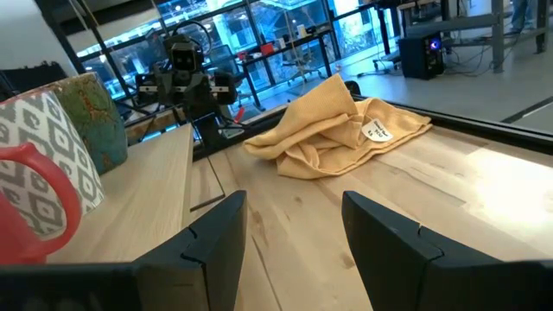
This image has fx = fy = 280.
Measured against the claw, the handle at (23,154) lies left.
Looking down the gripper's axis, the fingertips are behind the handle at (23,154) by 3.3 cm.
In the camera picture, the vertical way to aim at the red mug at (23,250) is down.
The arm's lateral step to align the jaws with the red mug at (23,250) is 13.9 cm to the left.
Along the tool axis, the red mug at (23,250) sits beyond the tool tip by 2.0 cm.
